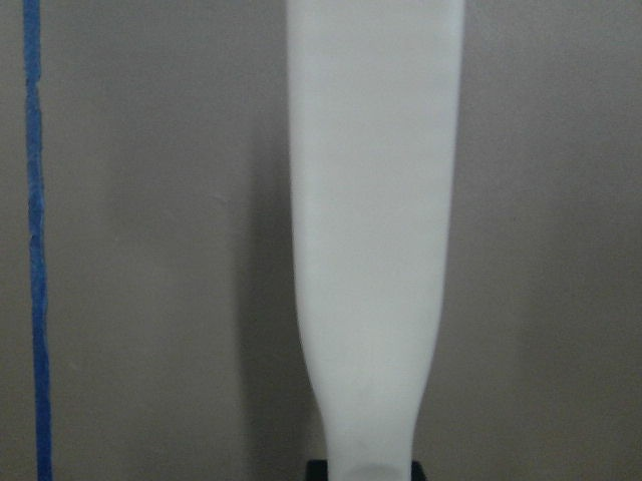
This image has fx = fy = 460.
[request] Estimate the distance from the camera to pixel (x=495, y=313).
[reply] 26.5 centimeters
[request] Give the depth of pixel (x=396, y=217) relative to the camera.
[reply] 11.9 centimeters
[request] Looking at this photo, what's the depth of pixel (x=237, y=250)?
[reply] 26.7 centimeters
[request] What is the distance between the camera and pixel (x=253, y=101)?
[reply] 25.7 centimeters
[request] Pixel (x=366, y=238) or pixel (x=291, y=372), which one's closer?
[reply] Pixel (x=366, y=238)
[request] What's the distance to pixel (x=92, y=68) from the camera position?
[reply] 25.9 centimeters
